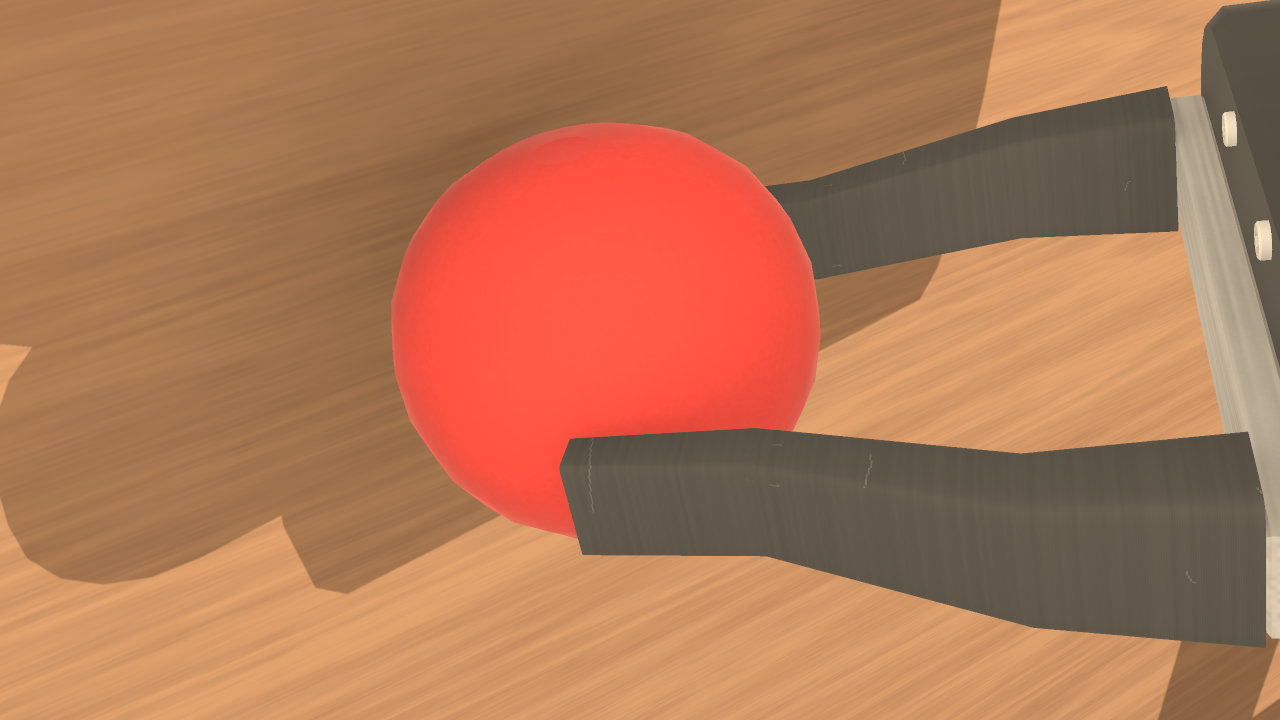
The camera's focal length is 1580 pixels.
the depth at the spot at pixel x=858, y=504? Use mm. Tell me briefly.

Maybe 192 millimetres.

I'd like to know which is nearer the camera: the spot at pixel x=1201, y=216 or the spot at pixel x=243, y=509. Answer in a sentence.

The spot at pixel x=1201, y=216 is nearer.

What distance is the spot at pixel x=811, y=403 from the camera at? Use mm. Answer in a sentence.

That's 351 millimetres.

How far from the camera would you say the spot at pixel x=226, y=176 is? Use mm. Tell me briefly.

Somewhere near 235 millimetres.

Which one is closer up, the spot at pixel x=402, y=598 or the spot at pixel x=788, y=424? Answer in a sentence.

The spot at pixel x=788, y=424 is in front.

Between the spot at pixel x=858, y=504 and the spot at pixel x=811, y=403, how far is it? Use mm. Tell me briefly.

Straight line: 160 millimetres.

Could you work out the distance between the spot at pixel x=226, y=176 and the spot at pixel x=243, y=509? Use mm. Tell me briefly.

Somewhere around 62 millimetres.

